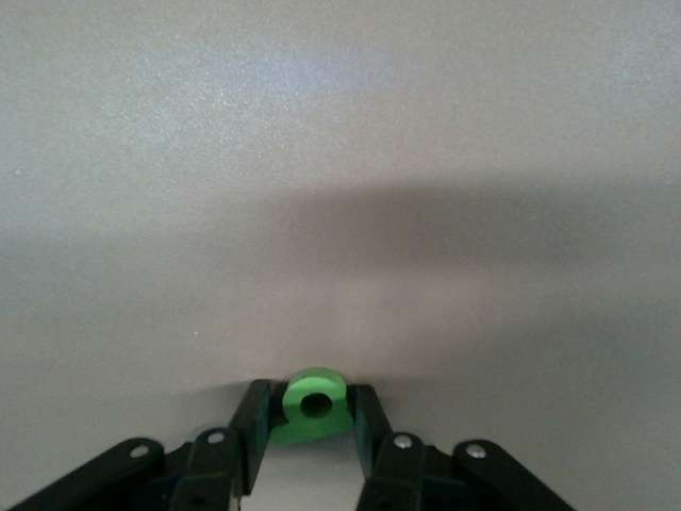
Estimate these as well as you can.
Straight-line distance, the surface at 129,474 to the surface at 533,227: 14.0cm.
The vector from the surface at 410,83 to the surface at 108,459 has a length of 14.0cm.
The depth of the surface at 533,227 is 14.0cm.
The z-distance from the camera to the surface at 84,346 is 15.8cm.
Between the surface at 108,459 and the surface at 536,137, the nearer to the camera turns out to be the surface at 108,459.
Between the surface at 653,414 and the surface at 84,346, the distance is 21.7cm.
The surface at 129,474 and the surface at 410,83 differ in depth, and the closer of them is the surface at 129,474.
